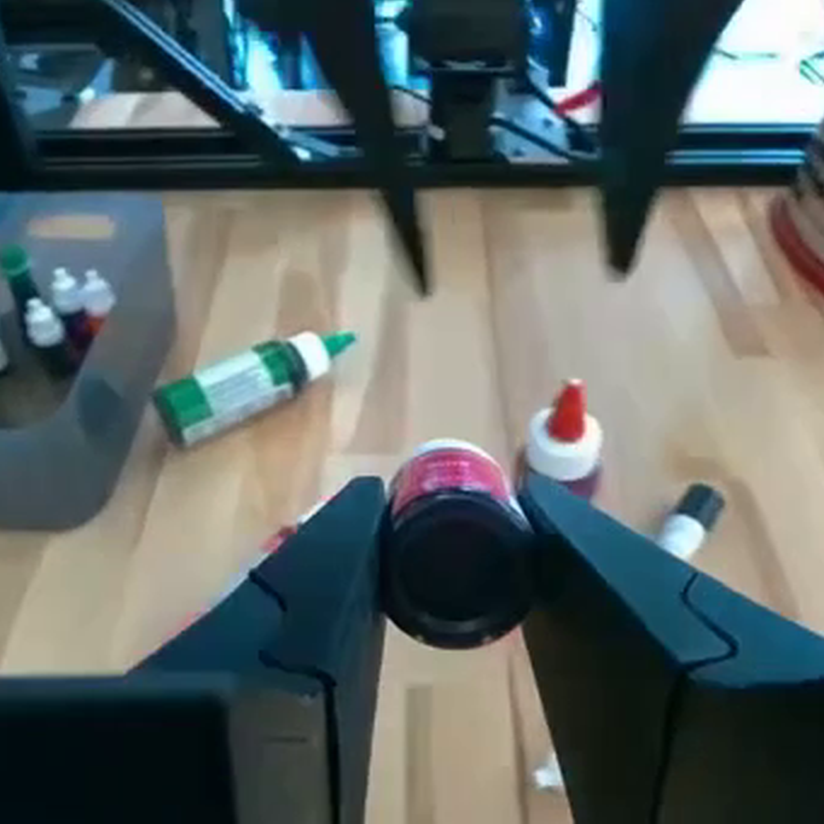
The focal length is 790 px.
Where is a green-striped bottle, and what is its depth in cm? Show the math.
Location: (252, 380)
Opposite edges: (162, 422), (355, 337)
Span in the image = sqrt((355 - 162)**2 + (422 - 337)**2) = 211 px
Real span ~ 12.1 cm
Distance = focal length * real span / span in the image = 790 * 12.1 / 211 = 45.3 cm
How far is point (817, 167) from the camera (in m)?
0.528
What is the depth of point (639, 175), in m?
0.181
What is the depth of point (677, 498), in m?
0.397
